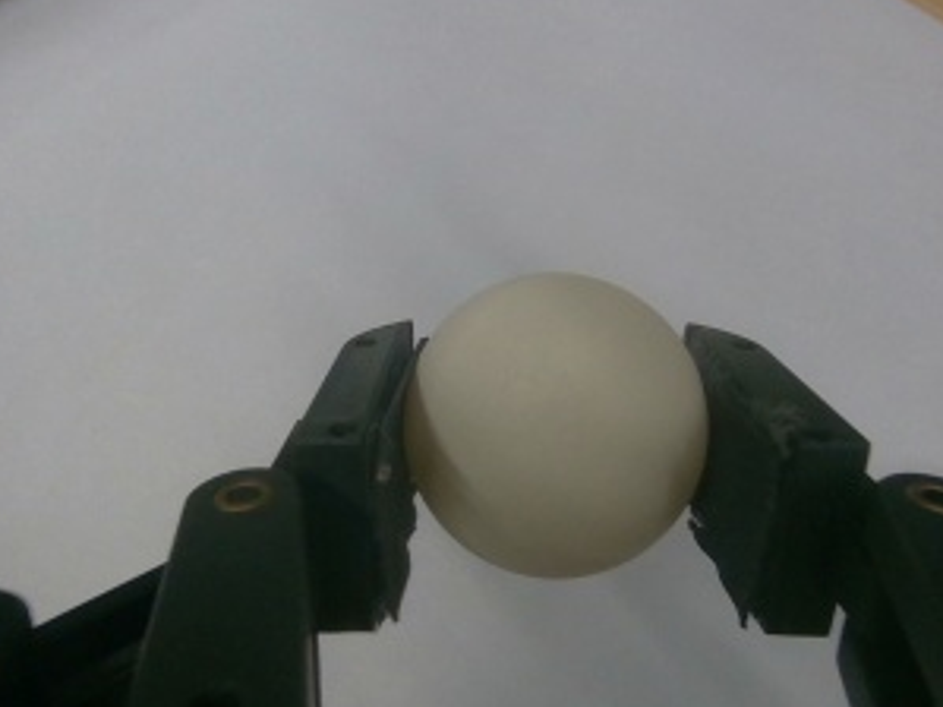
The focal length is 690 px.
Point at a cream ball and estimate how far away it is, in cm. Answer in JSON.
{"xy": [553, 392], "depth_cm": 7.4}
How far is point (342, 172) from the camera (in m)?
0.26
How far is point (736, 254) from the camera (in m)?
0.25
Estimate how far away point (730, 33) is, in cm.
29.0
